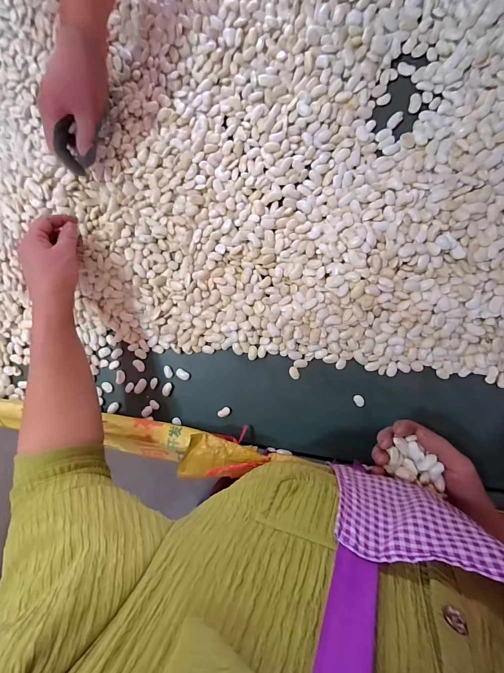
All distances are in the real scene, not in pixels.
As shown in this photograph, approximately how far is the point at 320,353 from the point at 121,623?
331mm

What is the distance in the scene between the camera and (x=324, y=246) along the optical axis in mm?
397

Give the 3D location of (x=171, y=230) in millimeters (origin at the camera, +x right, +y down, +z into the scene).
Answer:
(-114, -150, 448)

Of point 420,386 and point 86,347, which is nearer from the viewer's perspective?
point 420,386

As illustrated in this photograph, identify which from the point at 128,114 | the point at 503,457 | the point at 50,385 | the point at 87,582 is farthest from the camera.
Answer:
the point at 128,114

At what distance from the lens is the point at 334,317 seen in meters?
0.404

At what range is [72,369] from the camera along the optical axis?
366mm

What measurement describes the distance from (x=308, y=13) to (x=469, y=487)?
58.1 centimetres

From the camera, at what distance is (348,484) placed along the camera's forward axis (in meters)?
0.268

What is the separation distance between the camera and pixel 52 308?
35.8 centimetres

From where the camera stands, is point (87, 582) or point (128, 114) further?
point (128, 114)

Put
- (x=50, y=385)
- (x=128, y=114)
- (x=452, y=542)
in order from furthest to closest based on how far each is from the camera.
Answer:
(x=128, y=114), (x=50, y=385), (x=452, y=542)

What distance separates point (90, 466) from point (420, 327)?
40.9cm

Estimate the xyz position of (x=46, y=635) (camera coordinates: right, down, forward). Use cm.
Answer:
(-9.6, 14.0, 14.8)

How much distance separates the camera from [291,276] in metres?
0.420

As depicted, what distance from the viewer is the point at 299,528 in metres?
0.227

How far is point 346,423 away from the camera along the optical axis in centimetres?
41.8

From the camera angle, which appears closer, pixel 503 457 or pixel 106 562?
pixel 106 562

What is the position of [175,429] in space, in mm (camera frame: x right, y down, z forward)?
(-103, 126, 427)

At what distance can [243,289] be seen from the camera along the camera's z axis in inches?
17.19

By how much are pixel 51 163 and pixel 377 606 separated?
0.612 m

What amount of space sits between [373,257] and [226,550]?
33.5 centimetres

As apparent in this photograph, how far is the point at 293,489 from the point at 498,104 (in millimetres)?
465
